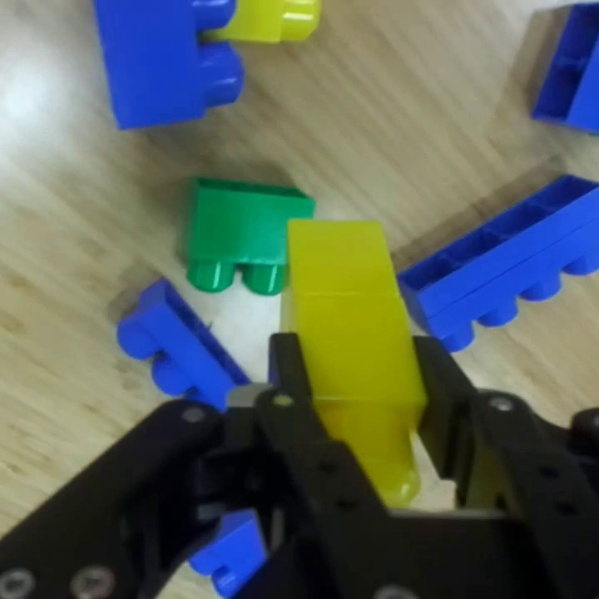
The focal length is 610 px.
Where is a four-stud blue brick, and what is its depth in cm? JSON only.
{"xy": [515, 260], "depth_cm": 35.8}
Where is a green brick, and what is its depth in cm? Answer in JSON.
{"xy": [246, 226], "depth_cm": 31.4}
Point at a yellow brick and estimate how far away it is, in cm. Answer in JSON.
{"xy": [348, 329], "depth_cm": 16.1}
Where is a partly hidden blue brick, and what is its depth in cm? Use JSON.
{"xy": [187, 349], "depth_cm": 33.1}
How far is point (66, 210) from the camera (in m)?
0.324
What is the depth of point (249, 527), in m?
0.396
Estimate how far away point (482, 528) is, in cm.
9.3
